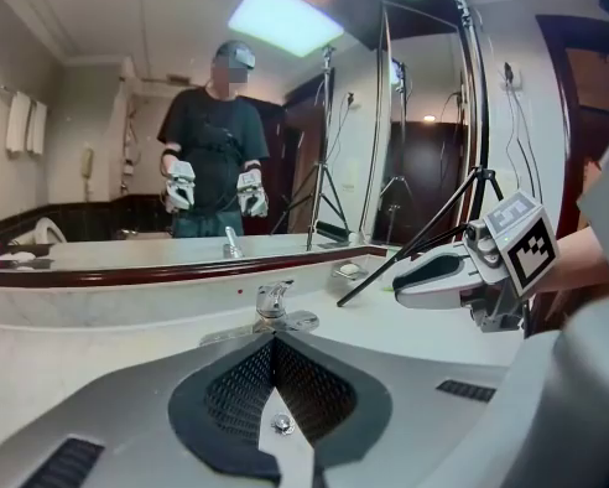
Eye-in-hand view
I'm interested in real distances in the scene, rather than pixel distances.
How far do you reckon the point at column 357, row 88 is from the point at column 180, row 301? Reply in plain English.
Close to 134.4 centimeters.
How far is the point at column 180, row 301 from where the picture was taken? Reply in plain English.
The camera is 31.4 centimeters from the point at column 180, row 301.
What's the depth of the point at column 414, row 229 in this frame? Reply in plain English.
Close to 86.2 centimeters.
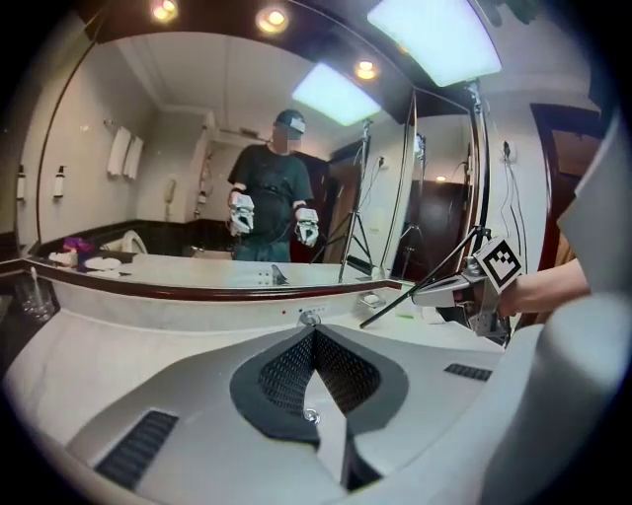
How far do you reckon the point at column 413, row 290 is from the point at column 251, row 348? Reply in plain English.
Close to 47.5 centimeters.
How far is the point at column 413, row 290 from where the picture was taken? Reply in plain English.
The camera is 39.7 centimeters from the point at column 413, row 290.
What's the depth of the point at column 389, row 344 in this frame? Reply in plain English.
Close to 7.2 centimeters.
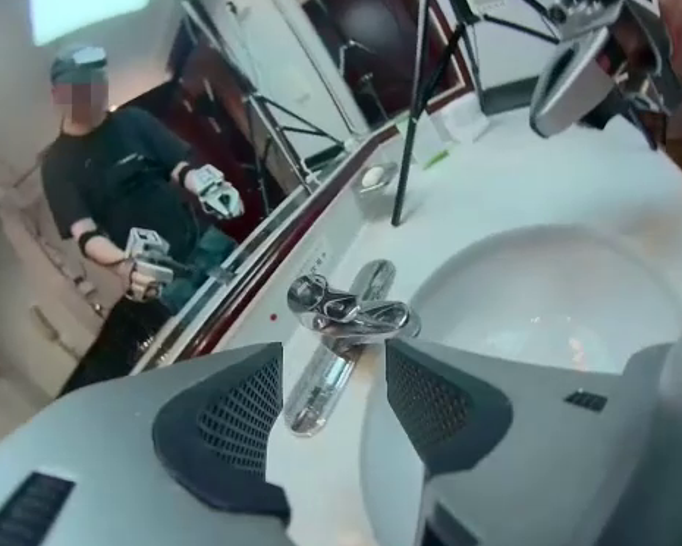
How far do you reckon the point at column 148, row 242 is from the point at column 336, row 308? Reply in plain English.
Close to 46.2 centimeters.
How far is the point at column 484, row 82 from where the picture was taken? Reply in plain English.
The camera is 43.5 centimeters from the point at column 484, row 82.
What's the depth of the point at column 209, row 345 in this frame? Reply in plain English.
Close to 25.0 centimeters.
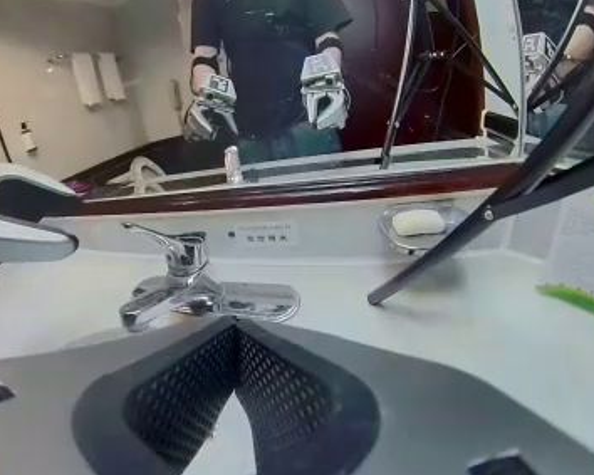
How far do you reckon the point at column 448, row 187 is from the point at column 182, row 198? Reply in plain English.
Close to 38.4 centimeters.
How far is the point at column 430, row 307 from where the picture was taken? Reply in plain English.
The camera is 29.9 centimeters from the point at column 430, row 307.
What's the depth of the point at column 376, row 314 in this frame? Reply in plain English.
Close to 30.6 centimeters.
